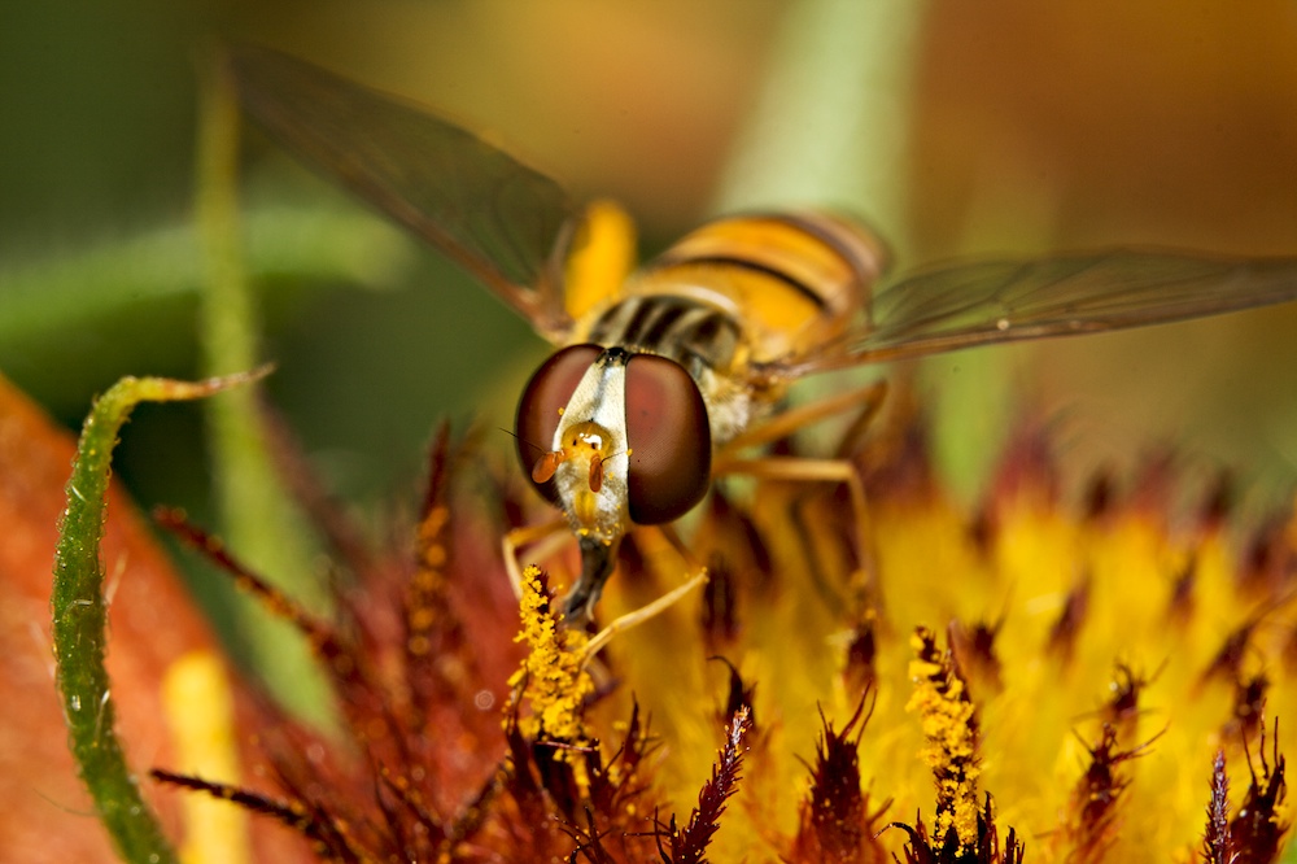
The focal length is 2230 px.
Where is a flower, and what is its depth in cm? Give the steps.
Pixel: (808, 679)
Endpoints: (154, 772), (1291, 663)
Apparent span = sqrt((1291 - 154)**2 + (772 - 663)**2) = 1142 px
Real span ~ 1.5 cm
Depth = focal length * real span / apparent span = 2230 * 1.5 / 1142 = 2.9 cm
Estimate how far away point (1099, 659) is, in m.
0.031
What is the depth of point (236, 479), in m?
0.036
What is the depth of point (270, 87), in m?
0.036
